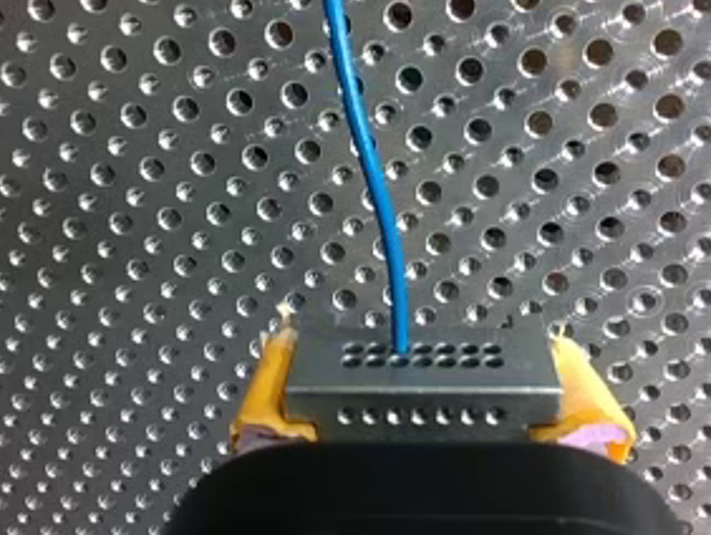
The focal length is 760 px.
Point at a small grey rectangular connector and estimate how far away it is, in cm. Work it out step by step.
Position in the image: (470, 389)
Opposite edges: (288, 381), (561, 389)
Size in pixels = √((561 - 288)² + (389 - 381)²) = 273 px
Real size ≈ 4.3 cm
Depth = focal length · real size / size in pixels = 760 · 4.3 / 273 = 12.0 cm
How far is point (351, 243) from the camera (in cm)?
27.9
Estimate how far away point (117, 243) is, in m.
0.295
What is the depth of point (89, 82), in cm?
26.6
